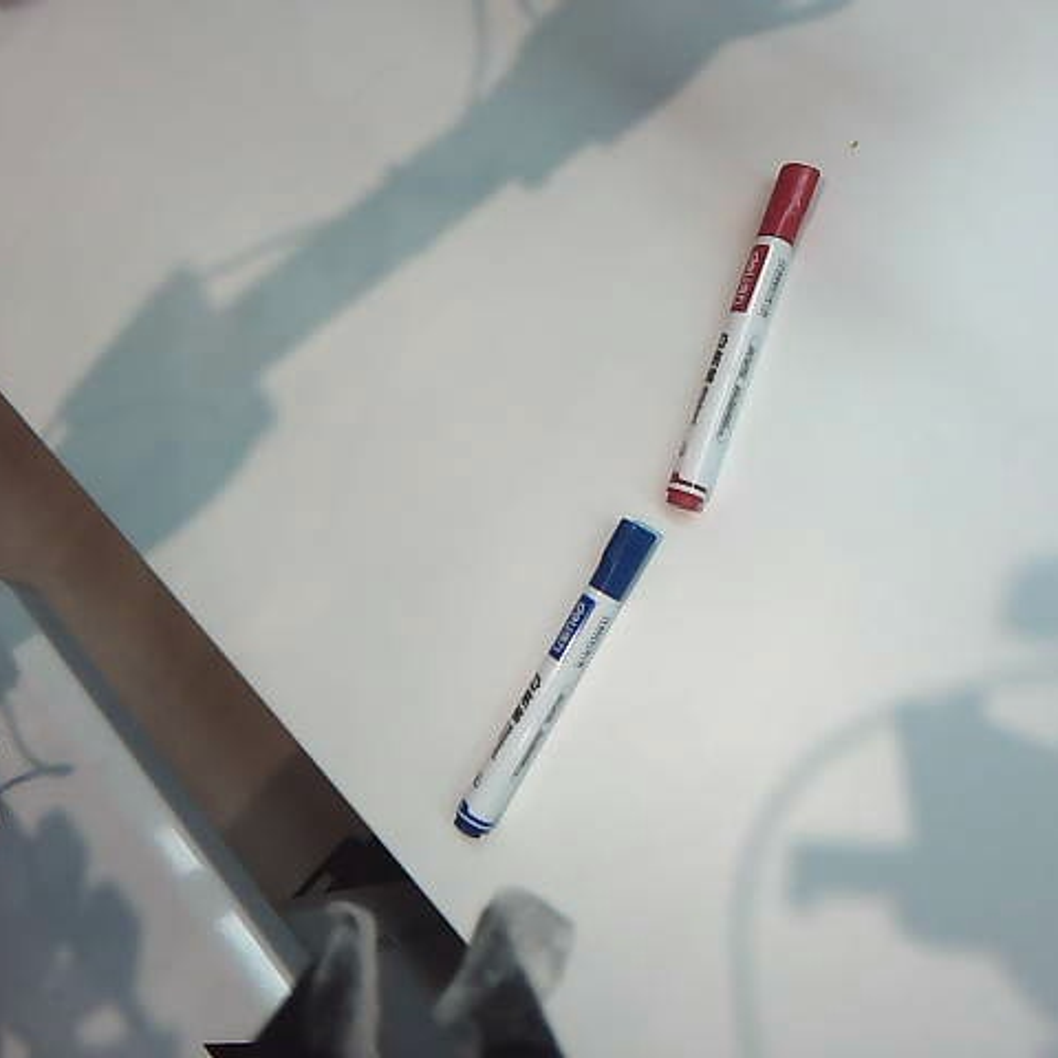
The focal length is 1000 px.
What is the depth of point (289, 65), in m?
0.52
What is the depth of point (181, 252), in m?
0.52
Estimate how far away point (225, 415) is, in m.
0.50
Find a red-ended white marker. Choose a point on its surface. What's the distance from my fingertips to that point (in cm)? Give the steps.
Where the fingertips would meet: at (425, 916), depth ≈ 9.6 cm
Red-ended white marker: at (763, 274), depth ≈ 40.0 cm
Forward = object depth − fingertip depth = 40.0 − 9.6 = 30.4 cm
Right of the fingertips ≈ 10.6 cm
Down from the fingertips ≈ -13.7 cm
Total distance = √(forward² + right² + down²) = √(30.4² + 10.6² + (-13.7)²) = 35.0 cm
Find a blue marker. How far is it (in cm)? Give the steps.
Pixel: (631, 545)
Edges: (467, 834), (642, 525)
Span in pixels = √((642 − 467)² + (834 − 525)²) = 355 px
Actual span ≈ 14.5 cm
Distance from the camera = focal length × actual span / span in pixels = 1000 × 14.5 / 355 = 40.8 cm
